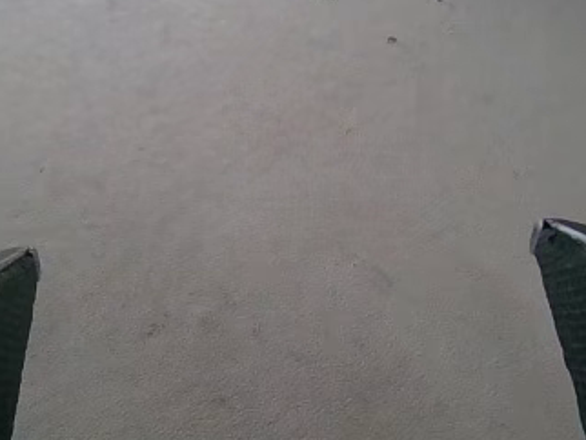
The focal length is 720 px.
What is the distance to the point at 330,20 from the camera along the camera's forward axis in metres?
0.192

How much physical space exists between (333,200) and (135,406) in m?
0.061

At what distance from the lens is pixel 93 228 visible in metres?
0.149

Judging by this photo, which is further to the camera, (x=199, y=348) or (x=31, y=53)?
(x=31, y=53)

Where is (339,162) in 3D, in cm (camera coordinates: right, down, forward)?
(1.0, -1.3, 16.2)

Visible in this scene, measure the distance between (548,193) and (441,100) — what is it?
3.4 centimetres

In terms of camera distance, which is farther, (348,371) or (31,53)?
(31,53)

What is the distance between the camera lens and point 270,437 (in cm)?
12.1

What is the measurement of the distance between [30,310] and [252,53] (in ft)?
0.362

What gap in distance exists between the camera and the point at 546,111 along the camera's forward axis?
170 mm

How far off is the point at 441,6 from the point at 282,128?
0.199ft

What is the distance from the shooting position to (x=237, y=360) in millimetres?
131

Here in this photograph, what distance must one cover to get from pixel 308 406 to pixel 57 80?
4.14 inches

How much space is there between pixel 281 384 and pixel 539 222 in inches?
2.01

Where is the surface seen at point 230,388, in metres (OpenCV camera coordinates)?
(-0.011, 0.030, 0.127)

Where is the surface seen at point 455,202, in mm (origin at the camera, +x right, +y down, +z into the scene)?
(34, -4, 154)

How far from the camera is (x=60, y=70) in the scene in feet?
0.587

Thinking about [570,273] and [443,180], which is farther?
[443,180]

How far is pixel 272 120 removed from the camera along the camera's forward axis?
6.69 inches

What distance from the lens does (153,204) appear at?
154 mm

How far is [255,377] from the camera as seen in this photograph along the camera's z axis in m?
0.129
